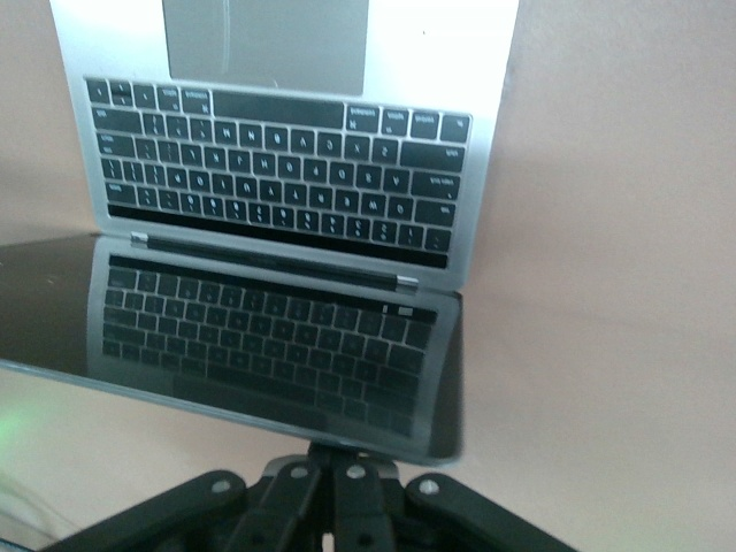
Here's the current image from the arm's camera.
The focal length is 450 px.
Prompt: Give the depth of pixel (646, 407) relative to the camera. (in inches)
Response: Around 13.2 inches.

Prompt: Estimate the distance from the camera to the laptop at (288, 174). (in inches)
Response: It's 12.2 inches away.

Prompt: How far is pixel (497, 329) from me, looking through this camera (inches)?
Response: It's roughly 13.1 inches from the lens.

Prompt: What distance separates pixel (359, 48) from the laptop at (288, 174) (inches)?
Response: It's about 3.7 inches.

